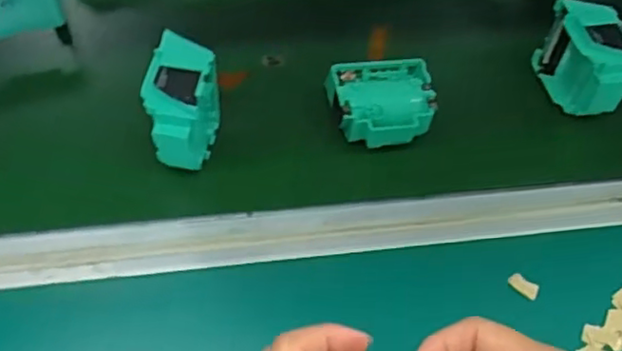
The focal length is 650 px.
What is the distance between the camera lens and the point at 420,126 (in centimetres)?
47.6

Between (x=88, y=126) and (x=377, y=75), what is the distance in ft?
0.741

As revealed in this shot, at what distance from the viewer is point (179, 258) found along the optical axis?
43.4cm

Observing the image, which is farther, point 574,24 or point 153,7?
point 153,7

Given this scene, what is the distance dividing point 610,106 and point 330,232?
247mm

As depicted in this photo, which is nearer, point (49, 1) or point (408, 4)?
point (49, 1)

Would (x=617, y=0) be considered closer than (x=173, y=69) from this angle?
No

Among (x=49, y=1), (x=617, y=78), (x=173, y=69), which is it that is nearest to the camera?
(x=173, y=69)

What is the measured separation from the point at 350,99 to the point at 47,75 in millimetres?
250

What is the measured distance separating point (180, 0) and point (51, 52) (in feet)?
0.407

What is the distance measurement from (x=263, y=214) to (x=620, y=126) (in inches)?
11.87

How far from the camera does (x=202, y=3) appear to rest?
0.597m

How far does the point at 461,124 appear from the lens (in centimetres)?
51.1

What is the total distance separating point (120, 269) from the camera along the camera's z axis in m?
0.432

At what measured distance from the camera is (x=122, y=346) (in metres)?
0.621

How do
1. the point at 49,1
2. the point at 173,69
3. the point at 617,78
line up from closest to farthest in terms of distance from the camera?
the point at 173,69, the point at 617,78, the point at 49,1

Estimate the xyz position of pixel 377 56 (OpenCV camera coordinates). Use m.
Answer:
(0.052, -0.092, 0.498)

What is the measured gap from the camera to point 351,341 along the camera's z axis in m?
0.310

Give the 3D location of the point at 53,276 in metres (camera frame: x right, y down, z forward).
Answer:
(-0.165, 0.065, 0.424)

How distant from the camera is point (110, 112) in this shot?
1.693 ft

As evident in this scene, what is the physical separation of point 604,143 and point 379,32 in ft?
0.682

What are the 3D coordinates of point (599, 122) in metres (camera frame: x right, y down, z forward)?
(0.237, -0.044, 0.521)

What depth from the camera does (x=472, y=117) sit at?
0.514 m
